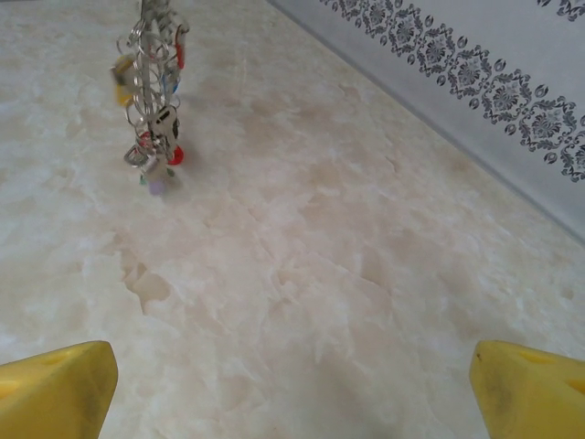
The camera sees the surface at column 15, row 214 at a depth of 0.300 m.
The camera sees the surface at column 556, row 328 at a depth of 0.334 m.
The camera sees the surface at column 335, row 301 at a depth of 0.308 m.
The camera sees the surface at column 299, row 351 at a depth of 0.275 m.
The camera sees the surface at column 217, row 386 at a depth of 0.248 m.
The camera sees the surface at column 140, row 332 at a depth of 0.261 m.
